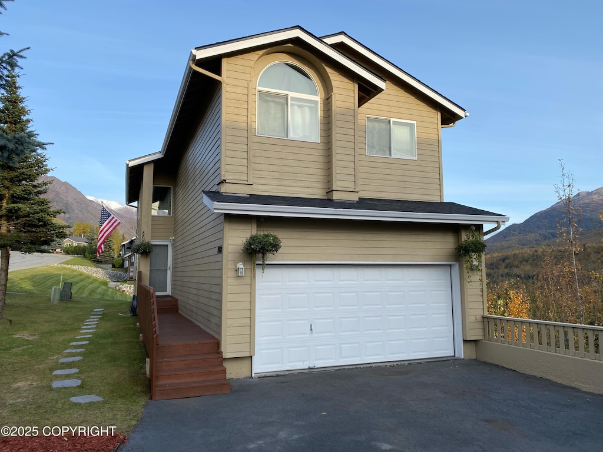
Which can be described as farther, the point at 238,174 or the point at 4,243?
the point at 4,243

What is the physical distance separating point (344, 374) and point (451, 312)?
305 centimetres

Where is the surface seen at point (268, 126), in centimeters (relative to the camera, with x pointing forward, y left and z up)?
(834, 69, 206)

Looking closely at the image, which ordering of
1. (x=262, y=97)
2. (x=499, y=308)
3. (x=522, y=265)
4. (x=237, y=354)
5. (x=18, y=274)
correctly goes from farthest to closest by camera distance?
(x=18, y=274), (x=522, y=265), (x=499, y=308), (x=262, y=97), (x=237, y=354)

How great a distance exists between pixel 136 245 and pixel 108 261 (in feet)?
152

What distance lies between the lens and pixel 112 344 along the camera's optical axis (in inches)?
364

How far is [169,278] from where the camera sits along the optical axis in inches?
548

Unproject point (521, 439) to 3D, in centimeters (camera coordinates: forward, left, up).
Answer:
(456, -248, -241)

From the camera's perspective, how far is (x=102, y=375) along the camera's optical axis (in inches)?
266

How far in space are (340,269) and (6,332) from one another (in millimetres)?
8501

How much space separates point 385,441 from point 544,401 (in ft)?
10.0

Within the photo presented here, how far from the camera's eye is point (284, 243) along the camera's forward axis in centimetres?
767

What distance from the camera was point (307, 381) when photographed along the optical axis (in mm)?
6957

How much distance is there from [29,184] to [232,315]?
10.9m

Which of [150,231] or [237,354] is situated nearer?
[237,354]

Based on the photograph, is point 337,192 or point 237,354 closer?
point 237,354

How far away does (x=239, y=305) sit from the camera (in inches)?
281

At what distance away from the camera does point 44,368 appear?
7.21 m

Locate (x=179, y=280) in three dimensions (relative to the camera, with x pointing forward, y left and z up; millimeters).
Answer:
(12211, 3673, -1645)

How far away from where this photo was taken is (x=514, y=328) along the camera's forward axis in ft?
26.5

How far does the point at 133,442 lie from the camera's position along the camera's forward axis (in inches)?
171

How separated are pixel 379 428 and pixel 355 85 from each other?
6.86m

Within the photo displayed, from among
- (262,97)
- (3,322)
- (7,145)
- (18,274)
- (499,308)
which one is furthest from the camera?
(18,274)
